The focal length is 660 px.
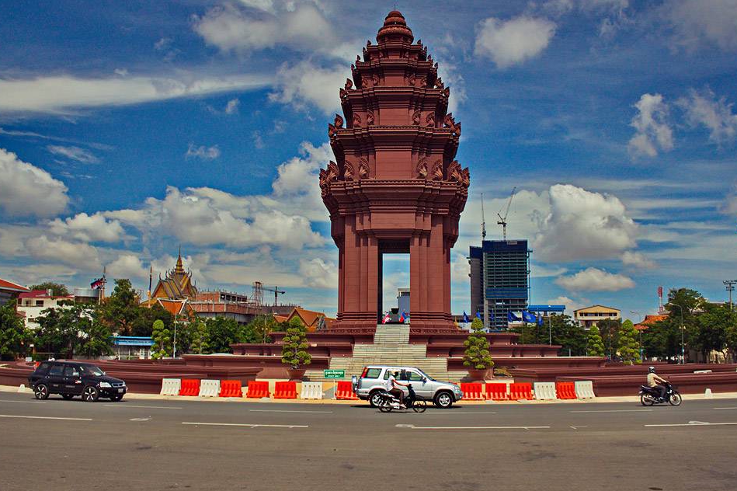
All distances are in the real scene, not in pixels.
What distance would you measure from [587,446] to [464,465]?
13.9 feet

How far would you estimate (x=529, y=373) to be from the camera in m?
39.4

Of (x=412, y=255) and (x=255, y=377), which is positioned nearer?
(x=255, y=377)

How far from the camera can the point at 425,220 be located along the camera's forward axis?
48.7 metres

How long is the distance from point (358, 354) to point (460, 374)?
695 centimetres

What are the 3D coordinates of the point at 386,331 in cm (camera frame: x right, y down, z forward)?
(124, 593, 4591)

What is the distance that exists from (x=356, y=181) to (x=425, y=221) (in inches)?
231

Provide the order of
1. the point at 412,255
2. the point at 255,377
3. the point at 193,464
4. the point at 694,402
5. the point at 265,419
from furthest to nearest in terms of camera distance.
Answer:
1. the point at 412,255
2. the point at 255,377
3. the point at 694,402
4. the point at 265,419
5. the point at 193,464

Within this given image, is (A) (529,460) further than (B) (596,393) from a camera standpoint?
No

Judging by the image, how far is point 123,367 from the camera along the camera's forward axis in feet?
144

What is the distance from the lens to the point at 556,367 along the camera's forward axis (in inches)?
1639

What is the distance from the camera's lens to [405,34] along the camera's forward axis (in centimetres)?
5267

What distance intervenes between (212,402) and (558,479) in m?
21.8

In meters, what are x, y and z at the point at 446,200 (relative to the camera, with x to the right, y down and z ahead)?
(5.81, -3.35, 49.28)

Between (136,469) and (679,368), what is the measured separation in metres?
41.7

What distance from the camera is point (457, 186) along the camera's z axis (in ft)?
161

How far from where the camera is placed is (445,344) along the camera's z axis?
43.7 metres

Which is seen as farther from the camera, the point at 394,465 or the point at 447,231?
the point at 447,231

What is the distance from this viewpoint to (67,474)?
12.2 metres

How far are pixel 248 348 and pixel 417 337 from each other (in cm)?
1250

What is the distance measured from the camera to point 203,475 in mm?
12119

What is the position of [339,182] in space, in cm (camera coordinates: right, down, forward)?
(-215, -471, 4957)

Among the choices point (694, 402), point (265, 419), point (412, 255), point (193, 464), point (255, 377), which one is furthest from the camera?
point (412, 255)
